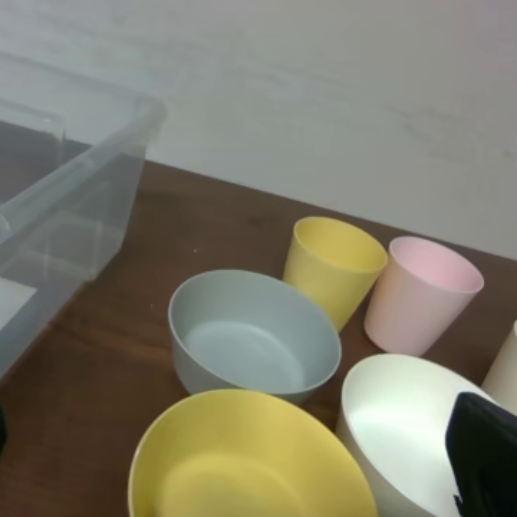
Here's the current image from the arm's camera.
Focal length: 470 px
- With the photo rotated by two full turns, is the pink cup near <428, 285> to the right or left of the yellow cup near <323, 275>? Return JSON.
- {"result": "right"}
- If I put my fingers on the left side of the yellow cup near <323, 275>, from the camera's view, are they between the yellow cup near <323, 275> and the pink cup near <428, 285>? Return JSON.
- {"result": "no"}
